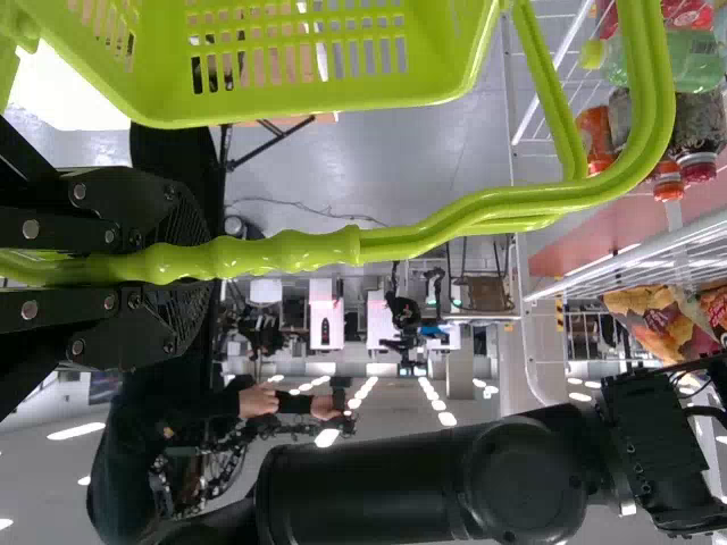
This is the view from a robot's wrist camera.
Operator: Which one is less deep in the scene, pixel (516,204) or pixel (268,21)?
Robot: Pixel (516,204) is in front.
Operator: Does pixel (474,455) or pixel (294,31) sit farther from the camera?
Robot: That would be pixel (294,31).
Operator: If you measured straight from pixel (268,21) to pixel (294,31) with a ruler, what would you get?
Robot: Close to 2.0 cm.
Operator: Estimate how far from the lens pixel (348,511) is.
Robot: Around 29.9 cm.
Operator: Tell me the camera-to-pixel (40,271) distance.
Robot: Looks like 15.0 cm.
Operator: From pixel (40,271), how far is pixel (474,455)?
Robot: Straight line: 25.8 cm.
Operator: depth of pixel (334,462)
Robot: The depth is 31.9 cm.
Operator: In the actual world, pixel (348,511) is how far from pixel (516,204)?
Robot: Best guess: 23.5 cm.
